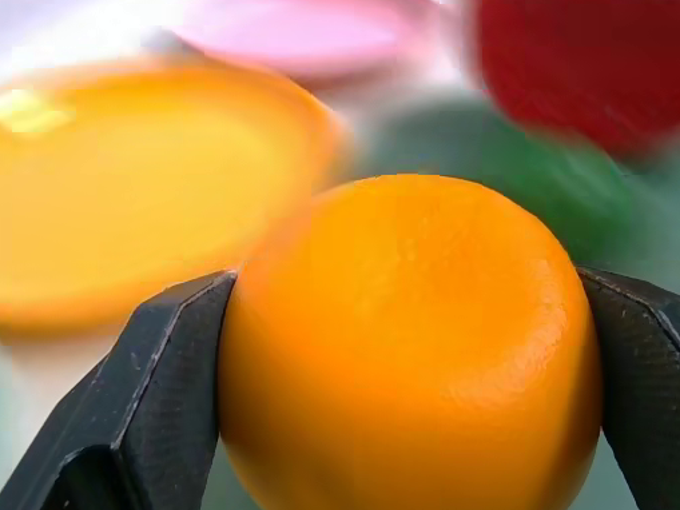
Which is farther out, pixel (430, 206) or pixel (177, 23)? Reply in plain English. Of pixel (430, 206) and pixel (177, 23), the one farther from the camera is pixel (177, 23).
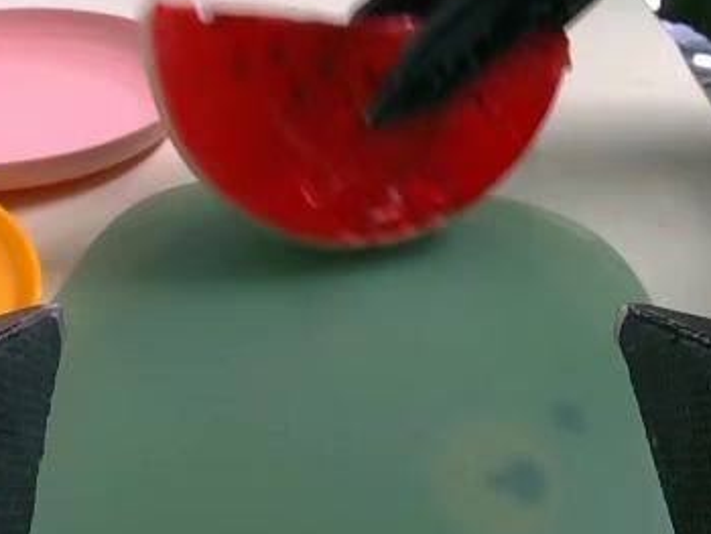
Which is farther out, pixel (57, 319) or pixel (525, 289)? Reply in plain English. Of pixel (57, 319) and pixel (525, 289), the one farther from the camera is pixel (525, 289).
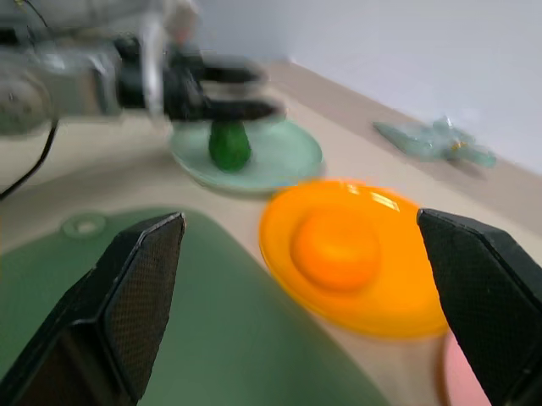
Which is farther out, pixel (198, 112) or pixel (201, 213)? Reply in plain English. Of pixel (198, 112) and pixel (201, 213), the one farther from the camera is pixel (201, 213).
